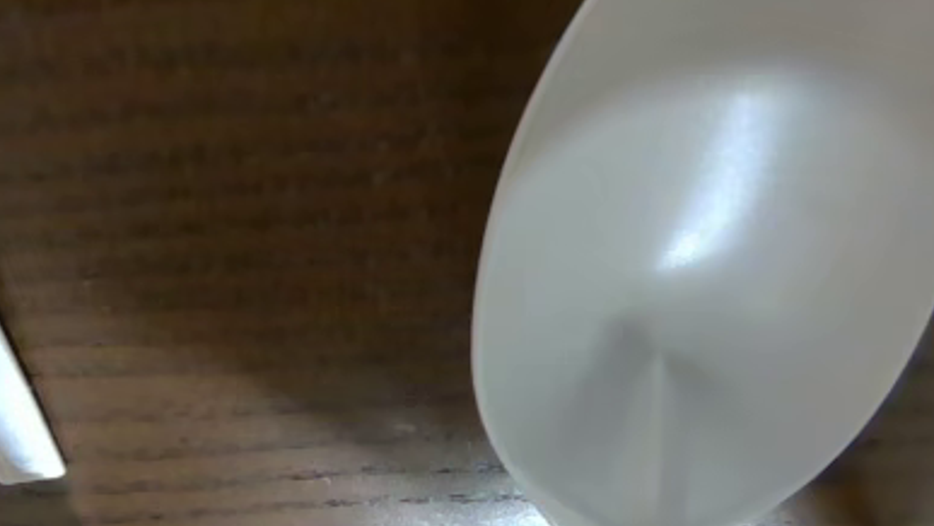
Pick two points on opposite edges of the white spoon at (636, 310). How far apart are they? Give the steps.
True size ≈ 3.9 cm
Edge pixels: (483, 253), (880, 402)
Size in pixels = sqrt((880 - 483)^2 + (402 - 253)^2) = 424 px
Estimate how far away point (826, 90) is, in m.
0.060
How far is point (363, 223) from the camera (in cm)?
7.2
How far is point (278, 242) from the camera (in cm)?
7.3
